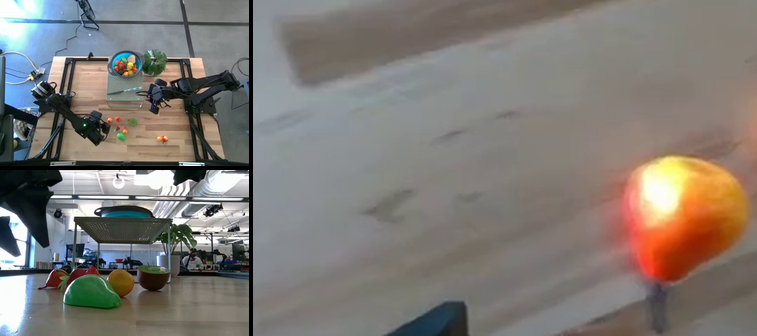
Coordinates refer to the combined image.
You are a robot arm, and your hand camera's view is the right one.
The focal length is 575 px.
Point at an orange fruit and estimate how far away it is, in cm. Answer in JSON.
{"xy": [683, 214], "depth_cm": 14.5}
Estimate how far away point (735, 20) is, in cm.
18.3
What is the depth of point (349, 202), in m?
0.15
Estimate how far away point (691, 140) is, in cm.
17.5
